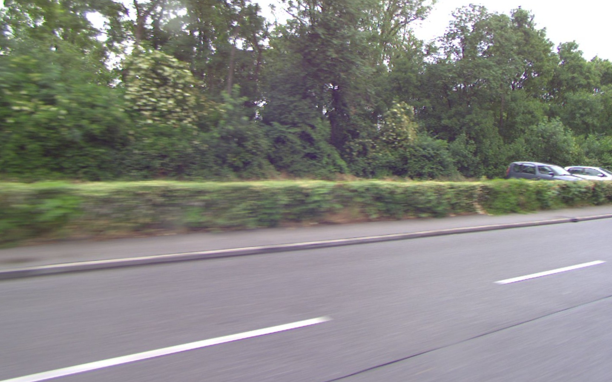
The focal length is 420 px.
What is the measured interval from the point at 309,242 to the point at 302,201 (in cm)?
194

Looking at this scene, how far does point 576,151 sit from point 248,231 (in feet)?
124

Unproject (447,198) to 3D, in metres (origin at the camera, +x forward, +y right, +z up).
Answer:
(12.78, 4.26, -0.21)

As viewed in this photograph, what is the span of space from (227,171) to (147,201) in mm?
14178

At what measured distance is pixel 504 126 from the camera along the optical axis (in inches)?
1538

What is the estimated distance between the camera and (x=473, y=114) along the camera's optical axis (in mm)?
34643

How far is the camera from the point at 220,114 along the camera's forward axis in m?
22.2

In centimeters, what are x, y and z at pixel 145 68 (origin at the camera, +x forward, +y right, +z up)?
(1986, -780, 570)

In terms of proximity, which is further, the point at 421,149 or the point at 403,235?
the point at 421,149

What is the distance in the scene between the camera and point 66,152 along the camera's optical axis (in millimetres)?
17670

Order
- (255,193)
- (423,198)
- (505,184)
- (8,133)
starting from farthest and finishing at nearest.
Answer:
(8,133) > (505,184) > (423,198) > (255,193)

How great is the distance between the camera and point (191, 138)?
20.8m

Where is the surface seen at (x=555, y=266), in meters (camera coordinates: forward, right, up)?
(6.72, 3.90, -1.12)

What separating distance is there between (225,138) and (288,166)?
437 centimetres

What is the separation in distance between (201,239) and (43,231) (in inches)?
103

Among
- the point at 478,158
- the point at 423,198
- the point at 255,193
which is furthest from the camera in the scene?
the point at 478,158

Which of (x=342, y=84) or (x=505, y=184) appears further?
(x=342, y=84)

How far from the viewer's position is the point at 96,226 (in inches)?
299

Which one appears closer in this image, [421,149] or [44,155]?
[44,155]

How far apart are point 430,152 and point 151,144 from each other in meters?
20.2

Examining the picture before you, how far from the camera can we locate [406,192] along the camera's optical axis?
11847mm

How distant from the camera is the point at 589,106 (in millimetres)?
41333

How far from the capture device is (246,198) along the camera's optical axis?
9007 mm
